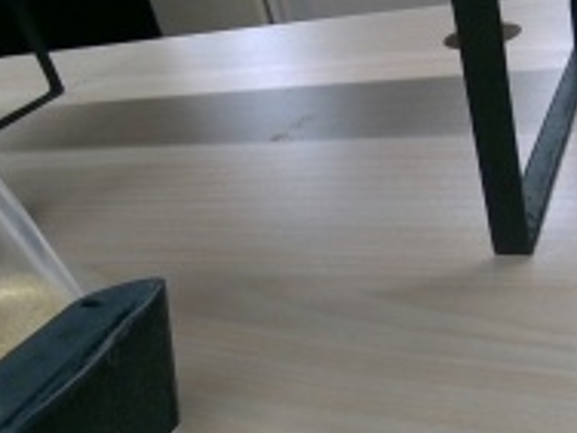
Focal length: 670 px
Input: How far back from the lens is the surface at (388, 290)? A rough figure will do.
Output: around 27 centimetres
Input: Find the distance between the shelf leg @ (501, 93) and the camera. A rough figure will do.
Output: around 24 centimetres
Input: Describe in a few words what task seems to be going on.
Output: Unclear from this photo
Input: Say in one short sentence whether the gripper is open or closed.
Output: It can't be told, because too little of the gripper is in view.
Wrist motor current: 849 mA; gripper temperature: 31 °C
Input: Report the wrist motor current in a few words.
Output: 849 mA
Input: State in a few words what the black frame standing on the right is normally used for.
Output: Supporting something above the surface
